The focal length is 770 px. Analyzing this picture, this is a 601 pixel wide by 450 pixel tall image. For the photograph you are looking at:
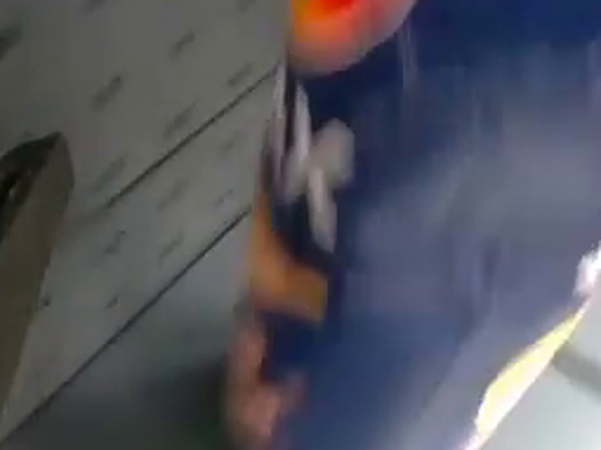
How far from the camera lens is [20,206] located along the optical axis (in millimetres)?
105

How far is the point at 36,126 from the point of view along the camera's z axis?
5.80 inches

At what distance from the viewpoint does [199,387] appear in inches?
8.38

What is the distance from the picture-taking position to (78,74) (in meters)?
0.150
